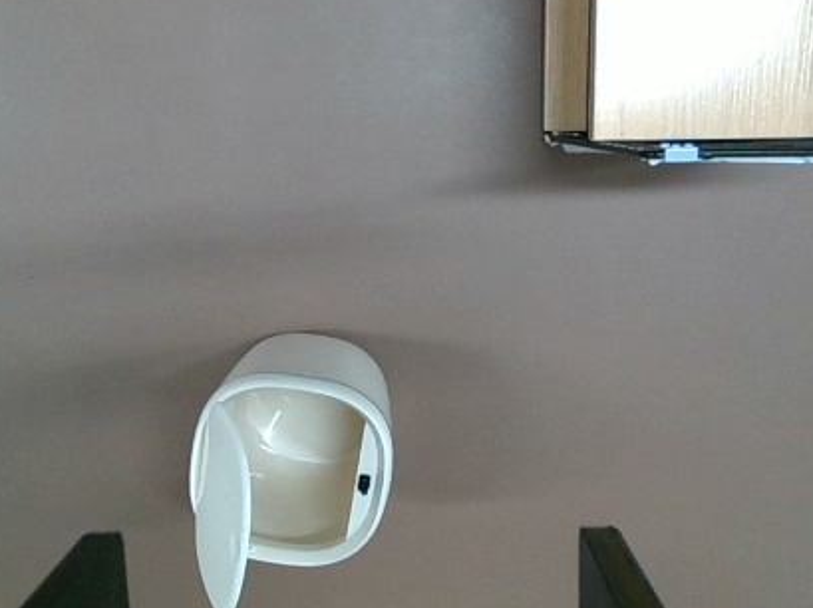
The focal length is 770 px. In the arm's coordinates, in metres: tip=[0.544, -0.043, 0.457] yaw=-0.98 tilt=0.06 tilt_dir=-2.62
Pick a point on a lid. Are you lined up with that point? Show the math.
Lid: pixel (225, 507)
Going straight down, the gripper lands at: (400, 220)
Gap right in the image ≈ -0.114 m
Gap up in the image ≈ -0.166 m
Image right, in the arm's axes = (cos(yaw), sin(yaw)) = (cos(-0.98), sin(-0.98)) = (0.557, -0.830)
Image up, in the arm's axes = (-sin(yaw), cos(yaw)) = (0.830, 0.557)
Move = gap right · image right + gap up · image up = -0.114 · (0.557, -0.830) + (-0.166) · (0.830, 0.557) = (-0.201, 0.002) m
New position = tip + move = (0.544, -0.043) + (-0.201, 0.002) = (0.343, -0.041) m
Length of the move = √((-0.201)² + 0.002²) = 0.201 m
Lined up (within 0.02 m)? 0.201 ≥ 0.02, so no
